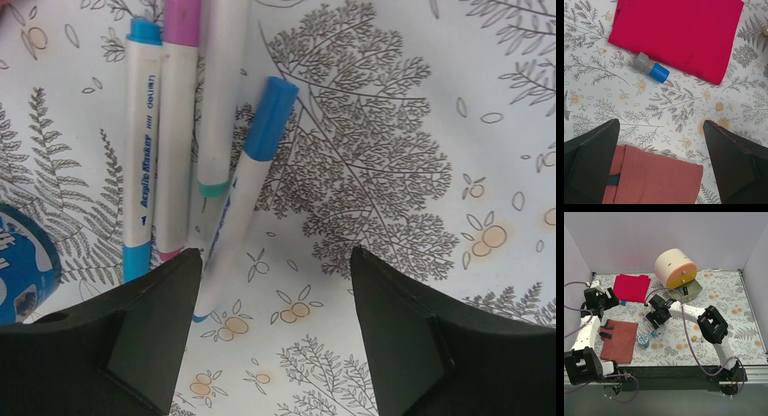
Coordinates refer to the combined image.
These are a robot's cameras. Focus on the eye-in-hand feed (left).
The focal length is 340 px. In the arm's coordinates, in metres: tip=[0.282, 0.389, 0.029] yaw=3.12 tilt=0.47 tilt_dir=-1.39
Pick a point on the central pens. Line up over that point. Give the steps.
Central pens: pixel (186, 130)
Spot straight below the gripper: (278, 243)
Offset right in the image ≈ -0.035 m
Offset up in the image ≈ 0.053 m
Image right, in the arm's axes = (cos(yaw), sin(yaw)) = (cos(3.12), sin(3.12)) = (-1.000, 0.022)
Image up, in the arm's axes = (-sin(yaw), cos(yaw)) = (-0.022, -1.000)
Move = offset right · image right + offset up · image up = -0.035 · (-1.000, 0.022) + 0.053 · (-0.022, -1.000) = (0.034, -0.054) m
New position = tip + move = (0.282, 0.389) + (0.034, -0.054) = (0.316, 0.335) m
Distance to move = √(0.034² + (-0.054)²) = 0.064 m
Lined up before moving (within 0.02 m)? 0.064 ≥ 0.02, so no
